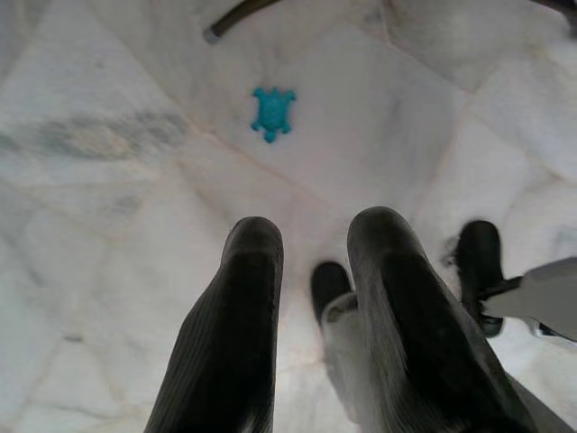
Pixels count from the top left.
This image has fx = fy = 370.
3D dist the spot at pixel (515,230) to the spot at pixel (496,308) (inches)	6.7
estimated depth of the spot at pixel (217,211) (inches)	24.6
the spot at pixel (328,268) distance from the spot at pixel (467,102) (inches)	14.4
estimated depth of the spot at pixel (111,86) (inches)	24.7
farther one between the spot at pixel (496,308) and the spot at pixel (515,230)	spot at pixel (515,230)
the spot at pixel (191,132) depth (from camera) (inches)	24.5
